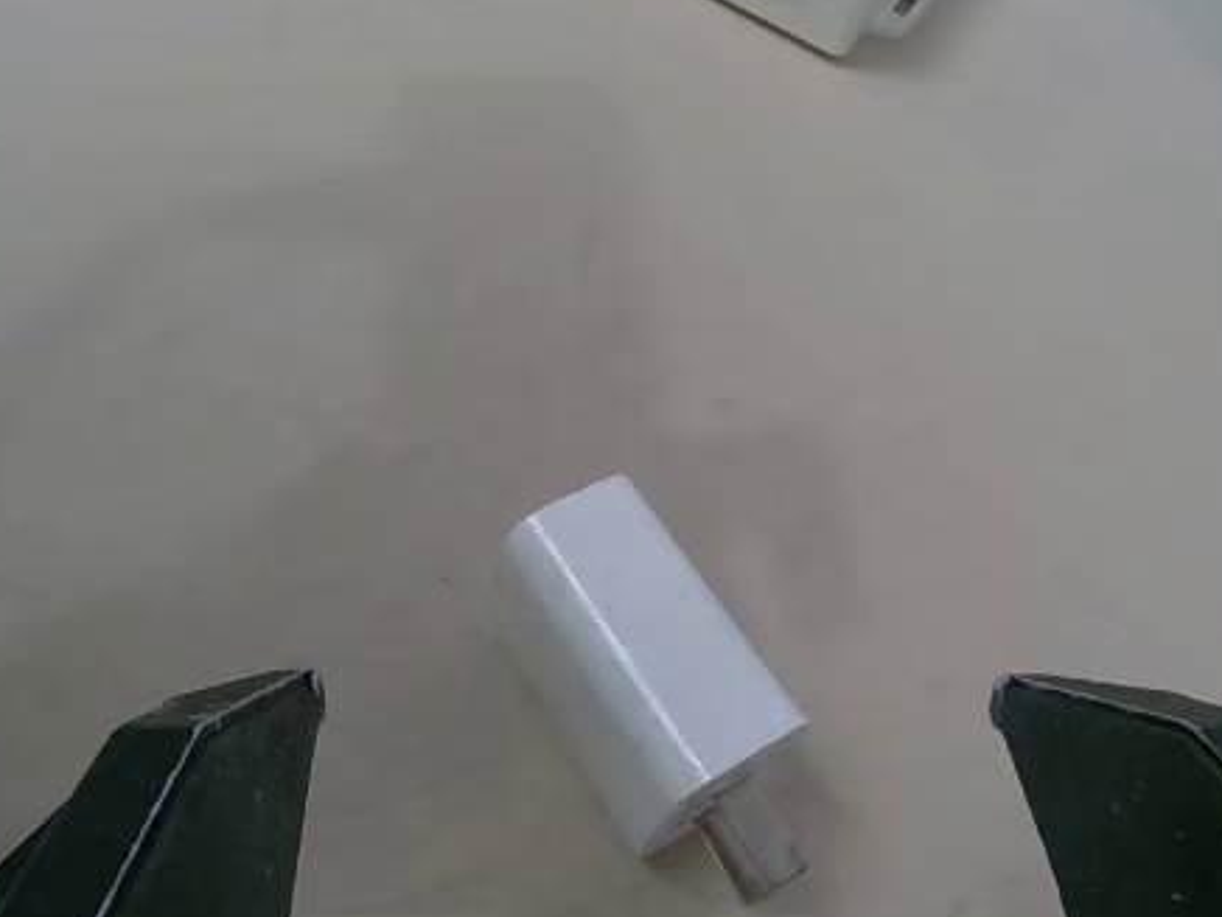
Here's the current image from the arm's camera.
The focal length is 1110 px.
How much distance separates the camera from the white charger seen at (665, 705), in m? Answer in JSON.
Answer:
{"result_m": 0.154}
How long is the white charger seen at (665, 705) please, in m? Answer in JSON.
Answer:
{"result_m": 0.067}
